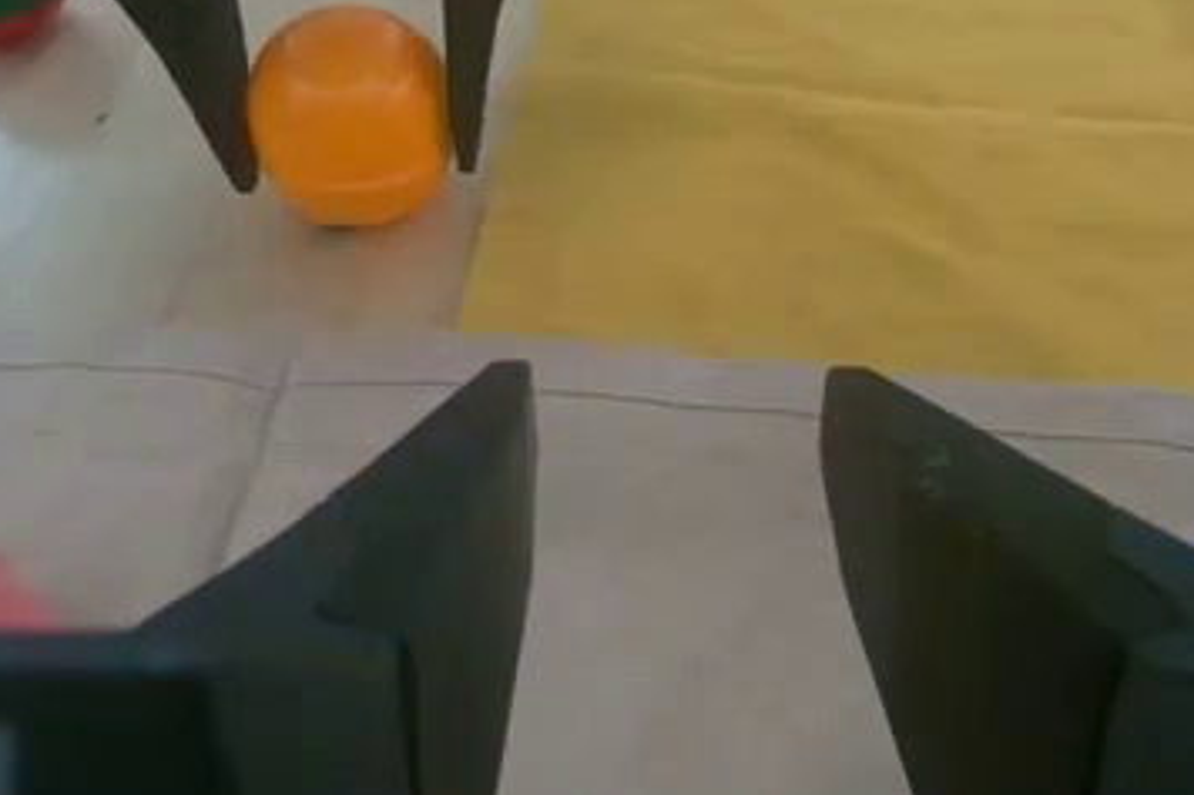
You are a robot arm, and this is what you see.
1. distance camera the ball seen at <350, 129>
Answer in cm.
I'd estimate 25.4 centimeters.
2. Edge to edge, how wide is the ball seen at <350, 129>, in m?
roughly 0.045 meters
